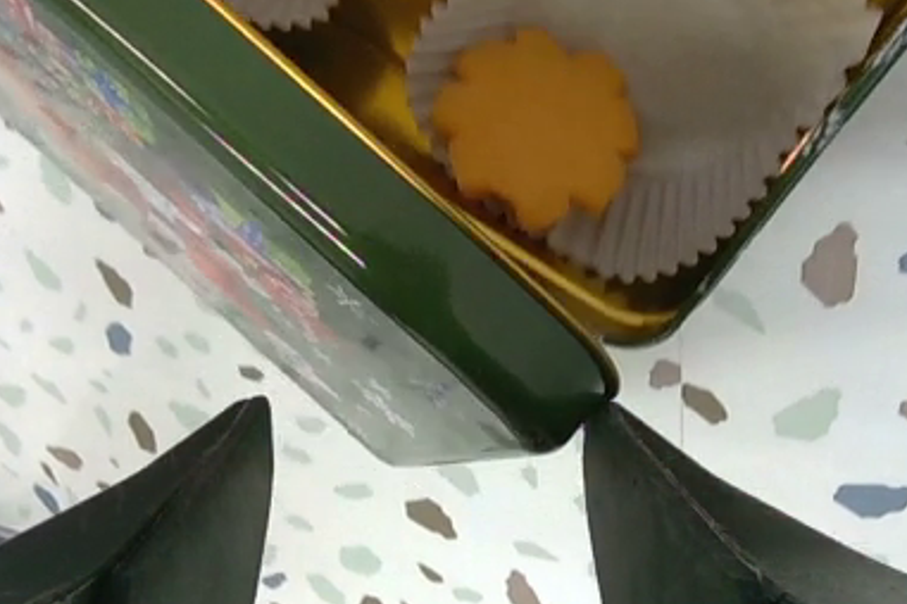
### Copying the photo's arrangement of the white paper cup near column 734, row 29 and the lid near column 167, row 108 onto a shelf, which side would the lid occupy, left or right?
Left

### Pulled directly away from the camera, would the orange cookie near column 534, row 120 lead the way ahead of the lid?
Yes

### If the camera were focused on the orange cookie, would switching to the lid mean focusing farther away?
No

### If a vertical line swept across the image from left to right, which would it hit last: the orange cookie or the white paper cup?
The white paper cup

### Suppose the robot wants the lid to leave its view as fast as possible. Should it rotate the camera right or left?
Right

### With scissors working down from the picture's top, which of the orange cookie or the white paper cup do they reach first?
The white paper cup

